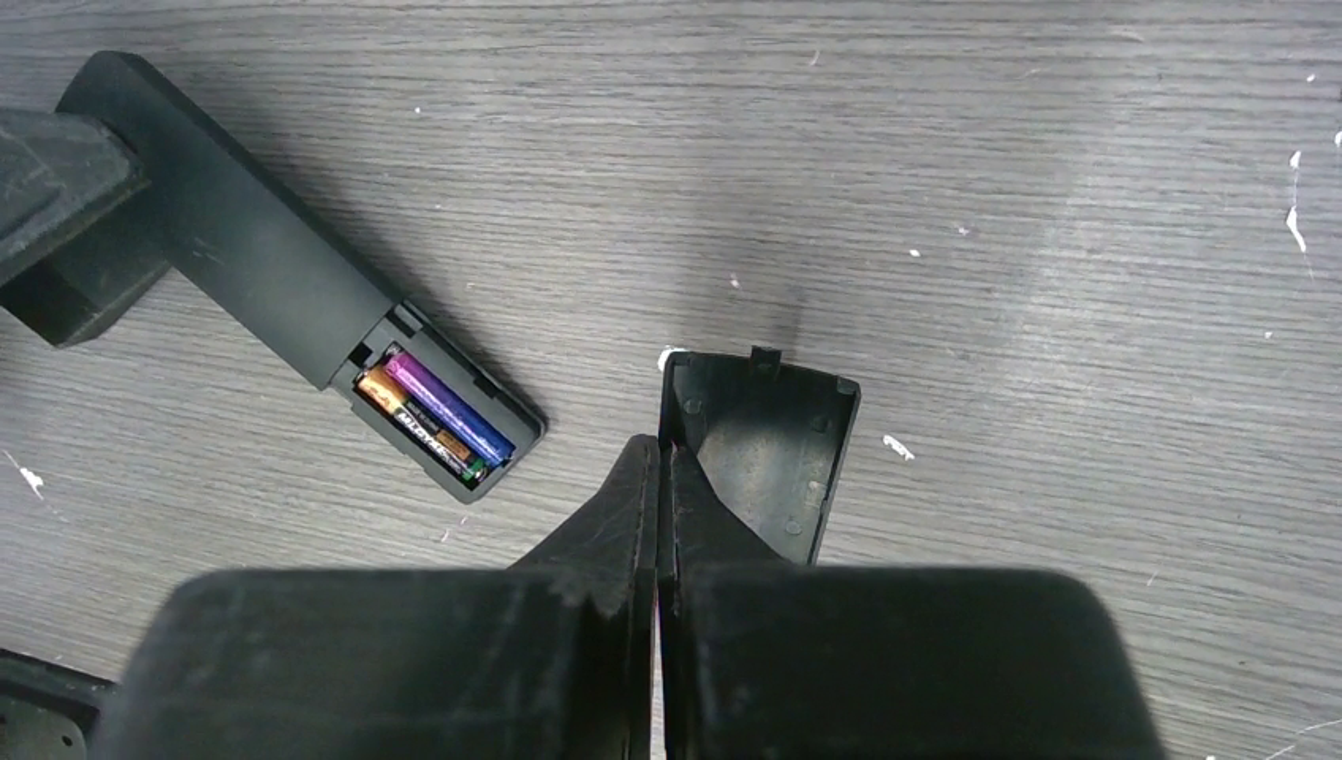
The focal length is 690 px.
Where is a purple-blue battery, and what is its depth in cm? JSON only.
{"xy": [454, 412], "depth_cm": 19.8}
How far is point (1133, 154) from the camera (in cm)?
14.9
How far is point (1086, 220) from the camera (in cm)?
15.5
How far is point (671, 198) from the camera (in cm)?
17.7
